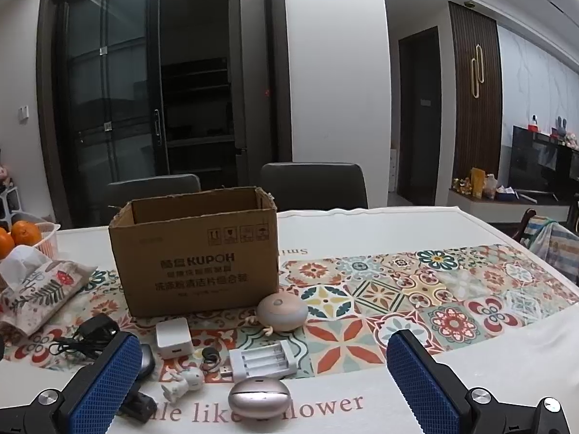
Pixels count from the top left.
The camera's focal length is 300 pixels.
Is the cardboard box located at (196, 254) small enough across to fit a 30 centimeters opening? Yes
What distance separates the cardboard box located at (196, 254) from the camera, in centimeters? 39
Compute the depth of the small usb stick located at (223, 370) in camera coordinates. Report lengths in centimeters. 32
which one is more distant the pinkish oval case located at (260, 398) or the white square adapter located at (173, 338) white square adapter
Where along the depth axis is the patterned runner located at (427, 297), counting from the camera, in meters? 0.43
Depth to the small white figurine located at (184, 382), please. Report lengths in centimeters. 29
